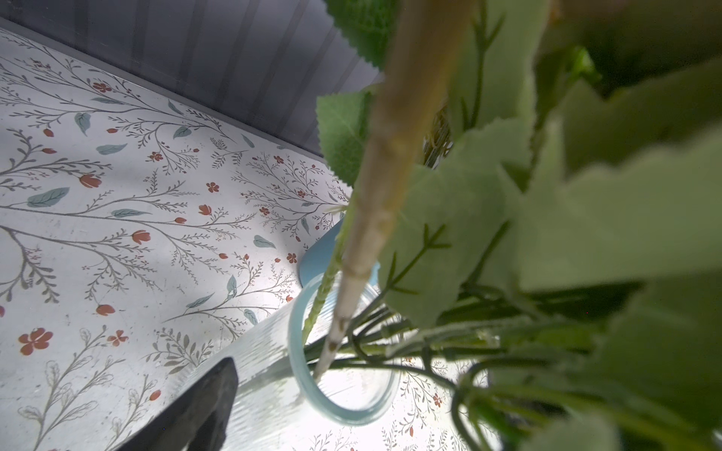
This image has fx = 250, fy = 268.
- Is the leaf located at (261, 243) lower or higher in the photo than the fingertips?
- Higher
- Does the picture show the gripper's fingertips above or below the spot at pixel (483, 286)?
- Below
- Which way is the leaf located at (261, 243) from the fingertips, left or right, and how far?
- Left 13.6 centimetres
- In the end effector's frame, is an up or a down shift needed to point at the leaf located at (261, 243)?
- Down
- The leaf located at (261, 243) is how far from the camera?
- 35.5 centimetres
